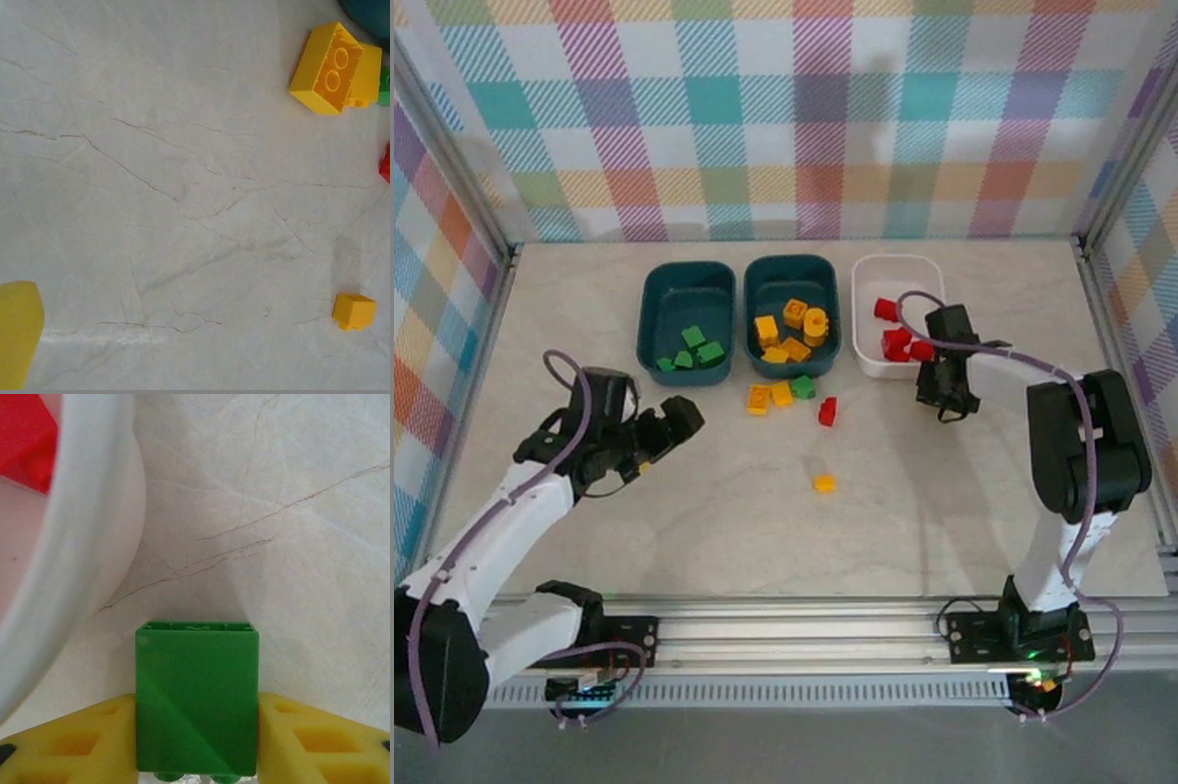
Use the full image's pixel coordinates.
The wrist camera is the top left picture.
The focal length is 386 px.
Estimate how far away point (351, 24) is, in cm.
27.4
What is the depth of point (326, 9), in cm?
25.8
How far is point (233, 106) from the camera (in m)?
0.220
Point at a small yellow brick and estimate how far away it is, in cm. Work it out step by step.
Pixel: (355, 311)
Edge pixels: (352, 329), (356, 294)
Span in pixels = √((356 - 352)² + (329 - 294)²) = 35 px
Actual span ≈ 2.5 cm
Distance = focal length × actual span / span in pixels = 386 × 2.5 / 35 = 27.6 cm
